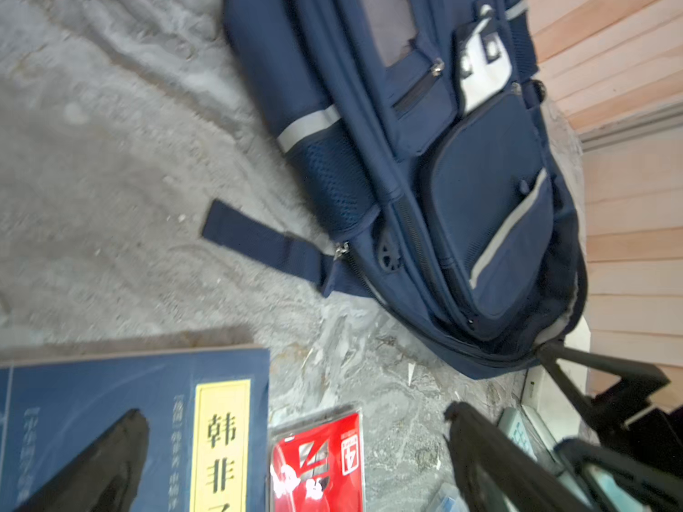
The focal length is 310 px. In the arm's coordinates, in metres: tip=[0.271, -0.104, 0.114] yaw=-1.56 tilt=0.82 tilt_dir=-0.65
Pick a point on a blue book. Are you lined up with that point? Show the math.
Blue book: at (140, 431)
Where the gripper would land if lowered vertically: (202, 367)
Offset right in the picture ≈ -0.040 m
Offset up in the picture ≈ -0.001 m
Picture right, in the arm's axes = (cos(yaw), sin(yaw)) = (cos(-1.56), sin(-1.56)) = (0.011, -1.000)
Picture up, in the arm's axes = (-sin(yaw), cos(yaw)) = (1.000, 0.011)
Move = offset right × picture right + offset up × picture up = -0.040 × (0.011, -1.000) + (-0.001) × (1.000, 0.011) = (-0.001, 0.040) m
Goal = tip + move = (0.271, -0.104) + (-0.001, 0.040) = (0.270, -0.064) m
Length of the move = √((-0.001)² + 0.040²) = 0.040 m
Lined up (within 0.02 m)? 0.040 ≥ 0.02, so no
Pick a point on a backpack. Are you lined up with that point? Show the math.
Backpack: at (386, 56)
Where the gripper would land if lowered vertically: (202, 367)
Offset right in the picture ≈ 0.110 m
Offset up in the picture ≈ 0.195 m
Picture right, in the arm's axes = (cos(yaw), sin(yaw)) = (cos(-1.56), sin(-1.56)) = (0.011, -1.000)
Picture up, in the arm's axes = (-sin(yaw), cos(yaw)) = (1.000, 0.011)
Move = offset right × picture right + offset up × picture up = 0.110 × (0.011, -1.000) + 0.195 × (1.000, 0.011) = (0.196, -0.108) m
Goal = tip + move = (0.271, -0.104) + (0.196, -0.108) = (0.467, -0.212) m
Length of the move = √(0.196² + (-0.108)²) = 0.224 m
Lined up (within 0.02 m)? 0.224 ≥ 0.02, so no
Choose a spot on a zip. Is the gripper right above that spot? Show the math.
Zip: at (423, 85)
Where the gripper would land if lowered vertically: (202, 367)
Offset right in the picture ≈ 0.153 m
Offset up in the picture ≈ 0.190 m
Picture right, in the arm's axes = (cos(yaw), sin(yaw)) = (cos(-1.56), sin(-1.56)) = (0.011, -1.000)
Picture up, in the arm's axes = (-sin(yaw), cos(yaw)) = (1.000, 0.011)
Move = offset right × picture right + offset up × picture up = 0.153 × (0.011, -1.000) + 0.190 × (1.000, 0.011) = (0.192, -0.151) m
Goal = tip + move = (0.271, -0.104) + (0.192, -0.151) = (0.463, -0.255) m
Length of the move = √(0.192² + (-0.151)²) = 0.244 m
Lined up (within 0.02 m)? 0.244 ≥ 0.02, so no
